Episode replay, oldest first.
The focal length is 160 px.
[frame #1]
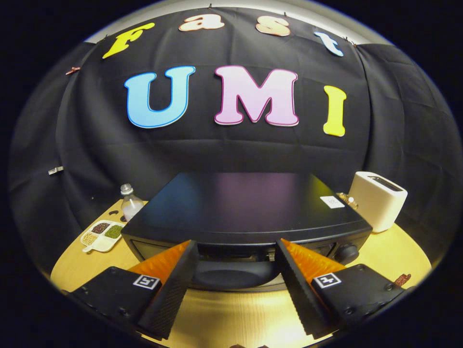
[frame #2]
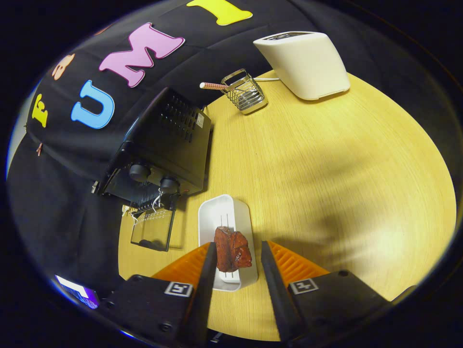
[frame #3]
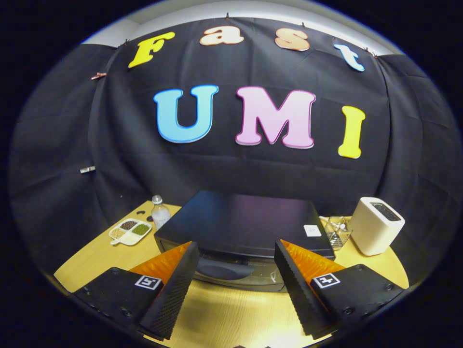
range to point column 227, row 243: 233 mm
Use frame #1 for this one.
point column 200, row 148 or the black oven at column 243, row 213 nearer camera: the black oven at column 243, row 213
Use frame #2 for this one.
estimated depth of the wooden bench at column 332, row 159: 194 mm
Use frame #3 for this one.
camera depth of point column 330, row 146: 676 mm
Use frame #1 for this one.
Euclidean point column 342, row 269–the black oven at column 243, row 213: 140 mm
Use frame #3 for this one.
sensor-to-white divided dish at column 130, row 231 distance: 452 mm
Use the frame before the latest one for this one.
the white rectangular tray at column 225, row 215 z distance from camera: 252 mm
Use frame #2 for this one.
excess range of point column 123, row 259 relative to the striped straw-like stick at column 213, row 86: 193 mm
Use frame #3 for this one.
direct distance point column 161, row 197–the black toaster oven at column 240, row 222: 658 mm
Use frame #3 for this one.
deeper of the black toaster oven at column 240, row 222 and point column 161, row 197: point column 161, row 197
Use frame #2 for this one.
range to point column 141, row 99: 594 mm
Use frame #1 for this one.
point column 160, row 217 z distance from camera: 182 mm
